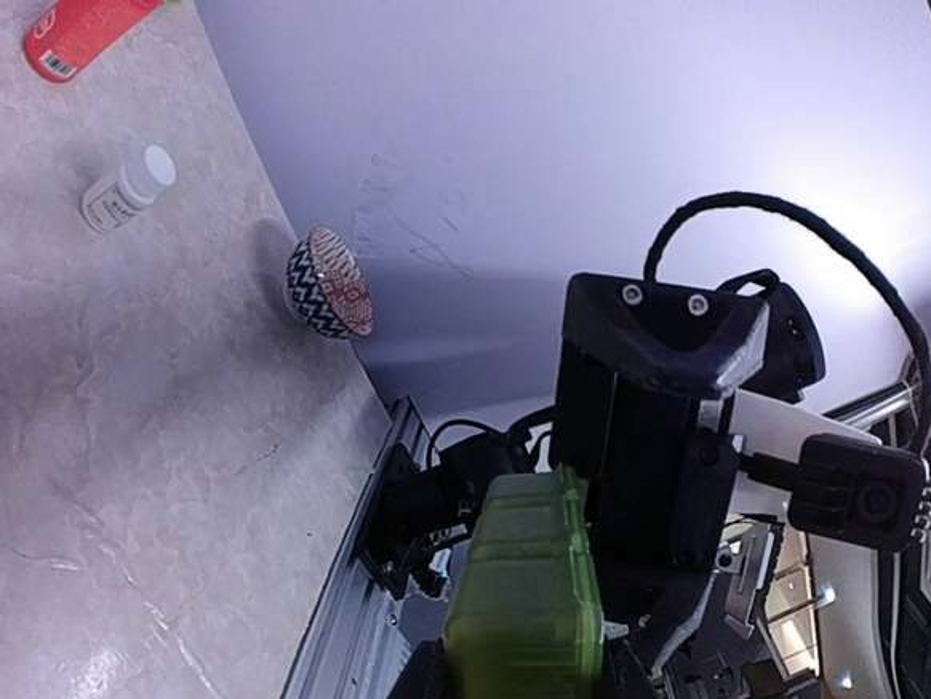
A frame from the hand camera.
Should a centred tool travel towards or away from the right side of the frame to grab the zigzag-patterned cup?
Away from.
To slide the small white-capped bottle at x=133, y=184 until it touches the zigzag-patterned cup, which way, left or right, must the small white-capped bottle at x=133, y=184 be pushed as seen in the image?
Right.
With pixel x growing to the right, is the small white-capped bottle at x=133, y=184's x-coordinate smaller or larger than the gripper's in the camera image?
Smaller.
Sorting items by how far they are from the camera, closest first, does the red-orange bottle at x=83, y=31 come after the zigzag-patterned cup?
No.
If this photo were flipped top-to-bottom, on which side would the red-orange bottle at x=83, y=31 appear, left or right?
Left.
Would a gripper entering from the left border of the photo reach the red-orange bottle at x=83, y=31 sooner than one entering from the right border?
Yes.
